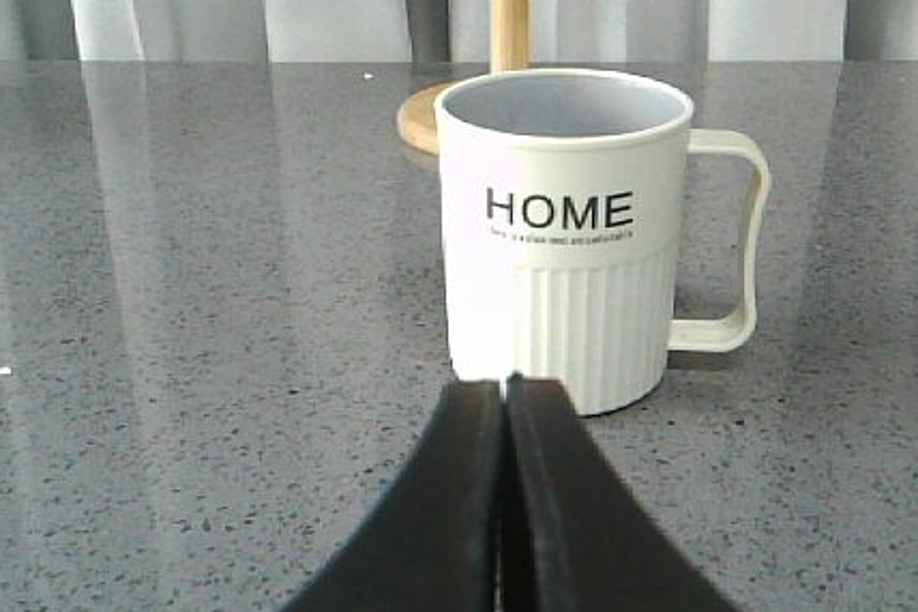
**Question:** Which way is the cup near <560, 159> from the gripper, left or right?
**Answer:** right

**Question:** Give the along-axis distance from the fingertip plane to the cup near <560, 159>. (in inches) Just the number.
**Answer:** 7.4

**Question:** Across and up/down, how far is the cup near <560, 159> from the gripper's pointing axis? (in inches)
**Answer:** right: 0.5, down: 0.9

